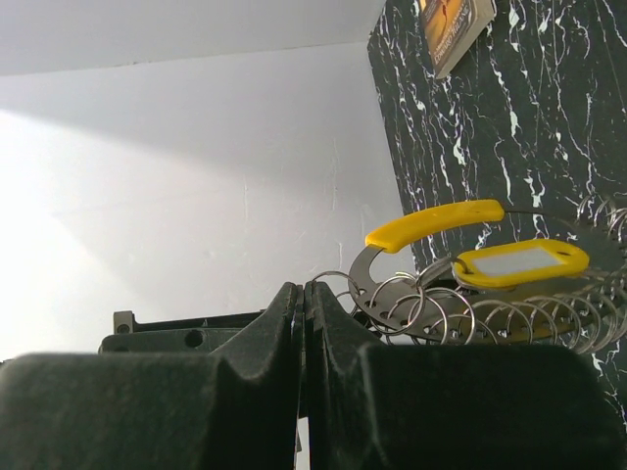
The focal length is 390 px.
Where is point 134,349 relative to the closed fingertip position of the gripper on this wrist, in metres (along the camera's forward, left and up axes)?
(0.026, 0.074, -0.034)

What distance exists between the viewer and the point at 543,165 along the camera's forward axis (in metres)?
0.407

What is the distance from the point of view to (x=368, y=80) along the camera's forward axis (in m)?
0.866

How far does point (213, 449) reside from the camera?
38 mm

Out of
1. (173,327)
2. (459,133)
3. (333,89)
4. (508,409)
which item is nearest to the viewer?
(508,409)

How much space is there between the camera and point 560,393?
0.103 ft

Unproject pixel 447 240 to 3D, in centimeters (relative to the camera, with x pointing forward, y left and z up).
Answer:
(64.3, -22.2, -0.3)

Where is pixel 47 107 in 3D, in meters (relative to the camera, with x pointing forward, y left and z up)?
(0.777, 0.544, 0.268)

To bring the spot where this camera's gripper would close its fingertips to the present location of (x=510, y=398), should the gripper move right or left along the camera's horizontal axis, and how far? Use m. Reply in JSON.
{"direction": "right", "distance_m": 0.024}

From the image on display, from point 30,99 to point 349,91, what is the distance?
661 mm

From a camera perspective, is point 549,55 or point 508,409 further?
point 549,55

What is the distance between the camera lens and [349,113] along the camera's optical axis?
2.808 ft

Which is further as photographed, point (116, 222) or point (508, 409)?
point (116, 222)

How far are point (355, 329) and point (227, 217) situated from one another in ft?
2.423

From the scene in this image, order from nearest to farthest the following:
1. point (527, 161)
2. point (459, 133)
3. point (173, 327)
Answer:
point (173, 327)
point (527, 161)
point (459, 133)

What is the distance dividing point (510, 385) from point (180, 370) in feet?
0.092

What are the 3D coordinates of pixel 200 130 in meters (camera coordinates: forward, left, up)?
(0.813, 0.241, 0.228)

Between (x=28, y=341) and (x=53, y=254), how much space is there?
172 mm

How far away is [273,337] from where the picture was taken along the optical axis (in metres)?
0.089

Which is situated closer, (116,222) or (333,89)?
(116,222)

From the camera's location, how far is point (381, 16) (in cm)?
75.4

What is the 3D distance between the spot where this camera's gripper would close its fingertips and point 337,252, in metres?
0.679

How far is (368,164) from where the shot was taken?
2.791 ft

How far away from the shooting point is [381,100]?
0.825m

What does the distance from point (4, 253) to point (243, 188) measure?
1.573 feet

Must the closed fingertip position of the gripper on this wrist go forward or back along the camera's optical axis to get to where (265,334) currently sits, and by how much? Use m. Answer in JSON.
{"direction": "back", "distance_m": 0.058}

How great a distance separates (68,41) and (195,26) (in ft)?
0.773
